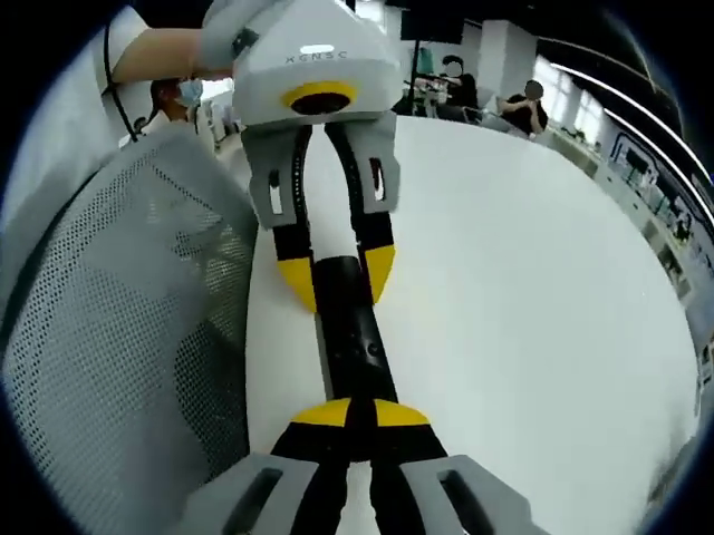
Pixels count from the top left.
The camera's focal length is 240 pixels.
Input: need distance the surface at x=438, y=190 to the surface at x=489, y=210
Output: Straight line: 7.6 centimeters.
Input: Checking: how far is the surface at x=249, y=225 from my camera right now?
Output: The camera is 24.6 centimeters from the surface at x=249, y=225.
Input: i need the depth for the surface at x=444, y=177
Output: Close to 32.4 centimeters.
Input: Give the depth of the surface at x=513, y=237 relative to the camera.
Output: Around 24.4 centimeters.
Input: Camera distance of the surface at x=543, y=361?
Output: Close to 15.0 centimeters.
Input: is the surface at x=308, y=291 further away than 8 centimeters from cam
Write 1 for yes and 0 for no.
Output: 1
